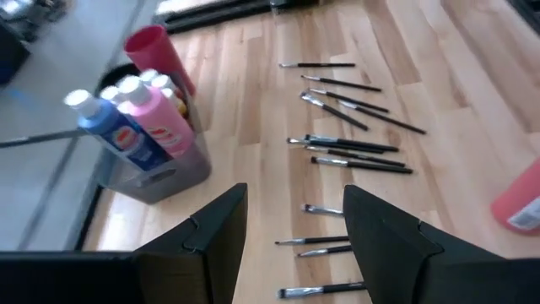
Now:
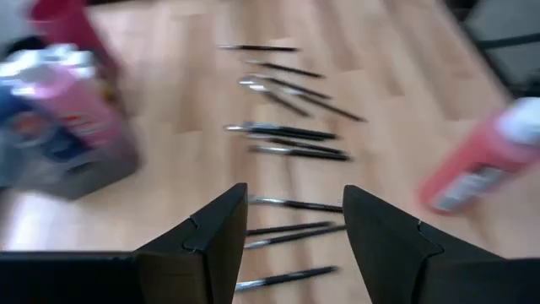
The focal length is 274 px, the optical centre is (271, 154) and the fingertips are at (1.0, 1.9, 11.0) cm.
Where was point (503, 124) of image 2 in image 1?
out of view
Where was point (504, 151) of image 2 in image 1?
out of view
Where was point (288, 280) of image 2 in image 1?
[351, 290]
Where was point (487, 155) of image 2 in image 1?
out of view
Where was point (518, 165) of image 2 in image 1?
out of view
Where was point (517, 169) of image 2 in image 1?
out of view
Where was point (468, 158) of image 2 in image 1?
out of view
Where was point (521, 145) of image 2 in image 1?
out of view
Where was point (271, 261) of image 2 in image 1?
[330, 269]
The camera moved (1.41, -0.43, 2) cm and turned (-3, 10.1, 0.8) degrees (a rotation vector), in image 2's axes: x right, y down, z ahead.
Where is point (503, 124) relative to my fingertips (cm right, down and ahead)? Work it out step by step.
In image 1: out of view, so can't triangulate
Estimated depth ≈ 20.8 cm
Right of the camera ≈ 17.8 cm
Down from the camera ≈ -2.3 cm
Offset = (right, down, depth) - fingertips = (17.8, -2.3, 20.8) - (1.0, 1.9, 11.0) = (16.8, -4.2, 9.8) cm
Would the fingertips close on that exact spot? no
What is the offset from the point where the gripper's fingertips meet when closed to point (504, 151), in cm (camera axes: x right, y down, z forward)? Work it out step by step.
In image 1: out of view, so can't triangulate
Estimated depth ≈ 20.4 cm
Right of the camera ≈ 17.6 cm
Down from the camera ≈ -0.2 cm
Offset = (right, down, depth) - fingertips = (17.6, -0.2, 20.4) - (1.0, 1.9, 11.0) = (16.6, -2.1, 9.4) cm
Would the fingertips close on that exact spot? no
